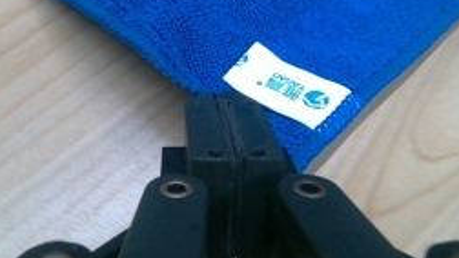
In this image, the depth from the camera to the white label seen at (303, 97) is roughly 0.12 metres.
